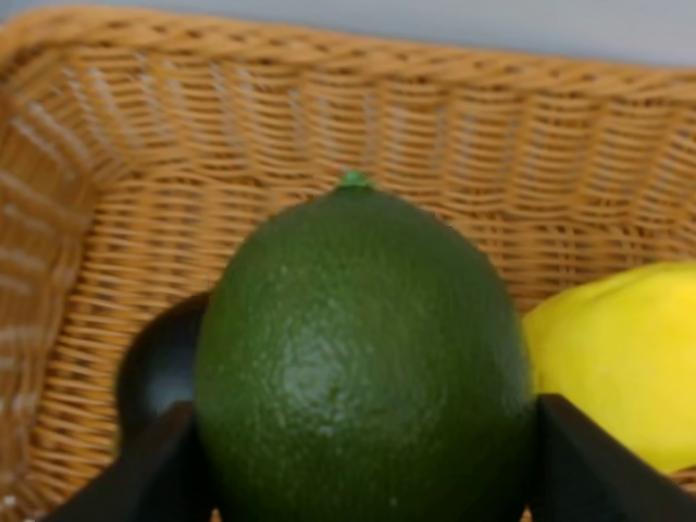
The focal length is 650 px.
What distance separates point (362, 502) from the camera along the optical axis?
0.09 m

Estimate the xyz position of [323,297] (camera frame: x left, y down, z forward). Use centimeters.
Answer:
(0.3, 0.4, 9.1)

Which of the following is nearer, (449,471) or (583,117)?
(449,471)

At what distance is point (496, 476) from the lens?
9.4 centimetres

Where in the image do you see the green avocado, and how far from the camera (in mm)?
(359, 360), 88 mm

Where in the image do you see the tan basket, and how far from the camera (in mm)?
(653, 143), 237 mm

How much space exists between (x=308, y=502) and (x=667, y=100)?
0.20 meters

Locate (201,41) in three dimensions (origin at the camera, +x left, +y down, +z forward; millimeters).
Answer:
(48, -74, 218)

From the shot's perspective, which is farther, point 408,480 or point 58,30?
point 58,30

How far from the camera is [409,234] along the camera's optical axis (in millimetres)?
99

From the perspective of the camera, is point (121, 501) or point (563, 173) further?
point (563, 173)

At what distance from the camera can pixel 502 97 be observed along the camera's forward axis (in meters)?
0.23

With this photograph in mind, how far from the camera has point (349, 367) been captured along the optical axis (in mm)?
88

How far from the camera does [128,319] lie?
0.812 ft

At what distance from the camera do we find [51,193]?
236 millimetres

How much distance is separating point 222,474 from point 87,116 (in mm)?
180

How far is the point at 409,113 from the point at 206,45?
7.3cm

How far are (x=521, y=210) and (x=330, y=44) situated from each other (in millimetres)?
103

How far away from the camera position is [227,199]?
262 mm
